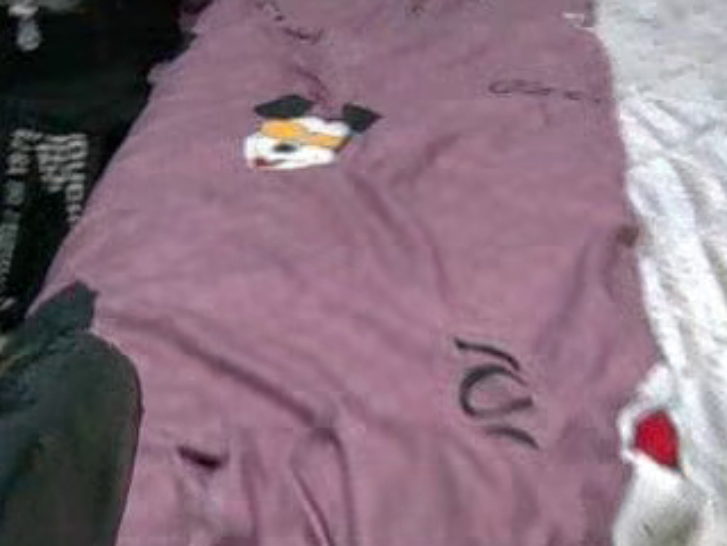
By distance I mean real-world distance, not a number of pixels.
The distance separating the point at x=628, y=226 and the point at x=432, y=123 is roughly 21.9 cm.
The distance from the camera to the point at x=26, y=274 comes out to 122.4 cm.
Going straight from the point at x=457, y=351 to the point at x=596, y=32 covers 61.8 cm.
